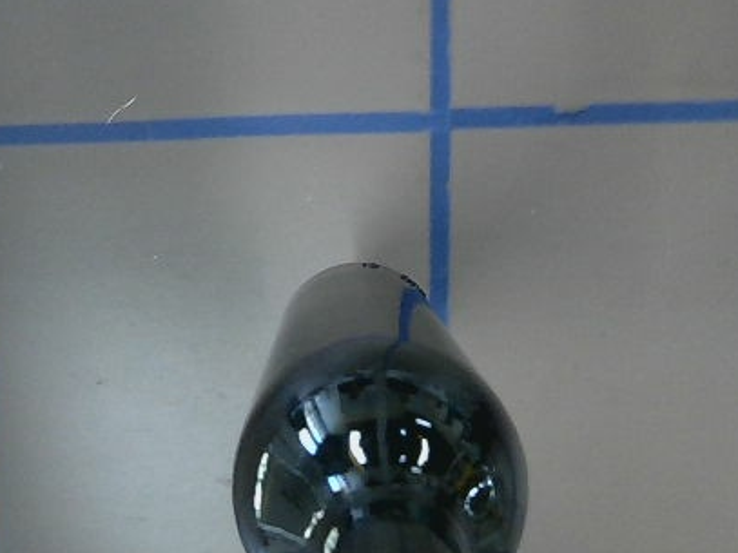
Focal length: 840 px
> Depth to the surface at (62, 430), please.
I'd estimate 43.0 cm.
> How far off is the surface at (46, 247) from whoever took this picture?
Roughly 41.9 cm from the viewpoint.
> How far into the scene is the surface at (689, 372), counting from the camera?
42.0 cm.
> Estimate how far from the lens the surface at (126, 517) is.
The camera is 43.5 cm from the surface at (126, 517).
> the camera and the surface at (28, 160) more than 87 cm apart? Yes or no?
No
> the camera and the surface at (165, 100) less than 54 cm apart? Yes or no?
Yes
